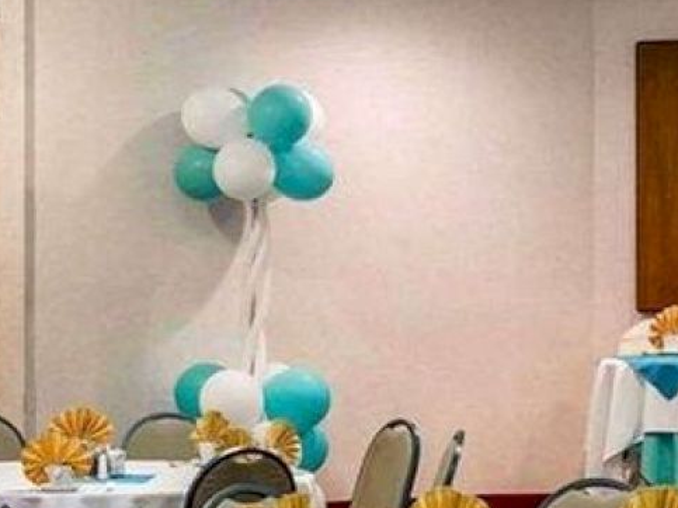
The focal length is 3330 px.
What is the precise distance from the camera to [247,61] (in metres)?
13.5

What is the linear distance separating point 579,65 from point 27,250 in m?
2.77

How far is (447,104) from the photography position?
552 inches

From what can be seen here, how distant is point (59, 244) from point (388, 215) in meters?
1.68

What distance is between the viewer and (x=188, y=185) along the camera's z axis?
1310 cm

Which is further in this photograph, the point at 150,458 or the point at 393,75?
the point at 393,75

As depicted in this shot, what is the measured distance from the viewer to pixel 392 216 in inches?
553

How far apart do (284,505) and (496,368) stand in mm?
7283

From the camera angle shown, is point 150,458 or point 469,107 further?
point 469,107

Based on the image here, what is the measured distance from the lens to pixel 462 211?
14143 mm

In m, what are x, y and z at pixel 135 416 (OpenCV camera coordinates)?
(-0.81, 0.65, 13.26)

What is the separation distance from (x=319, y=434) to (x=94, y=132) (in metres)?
1.48

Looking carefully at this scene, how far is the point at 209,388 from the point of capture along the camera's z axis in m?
12.7

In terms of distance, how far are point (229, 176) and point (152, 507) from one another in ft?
11.8

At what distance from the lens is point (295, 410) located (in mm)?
12829

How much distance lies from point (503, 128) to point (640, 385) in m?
1.91

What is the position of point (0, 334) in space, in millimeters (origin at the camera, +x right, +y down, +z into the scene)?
(-1302, 311, 12839)

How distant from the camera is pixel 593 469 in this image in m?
12.9

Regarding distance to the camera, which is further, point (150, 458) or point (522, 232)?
point (522, 232)

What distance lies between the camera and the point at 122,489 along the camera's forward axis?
950cm

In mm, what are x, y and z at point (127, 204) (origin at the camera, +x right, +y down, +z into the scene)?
(-839, -197, 13194)
